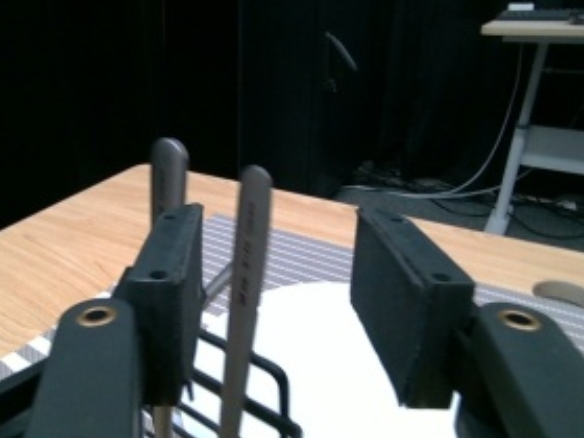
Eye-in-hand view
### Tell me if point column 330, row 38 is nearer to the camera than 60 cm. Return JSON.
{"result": false}

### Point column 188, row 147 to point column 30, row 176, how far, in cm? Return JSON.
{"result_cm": 54.9}

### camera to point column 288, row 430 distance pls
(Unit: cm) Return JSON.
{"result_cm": 13.4}

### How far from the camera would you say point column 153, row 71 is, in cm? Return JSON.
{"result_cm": 139.0}

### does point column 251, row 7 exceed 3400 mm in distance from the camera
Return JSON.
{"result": false}

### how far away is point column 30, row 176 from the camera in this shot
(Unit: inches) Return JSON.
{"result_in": 47.8}

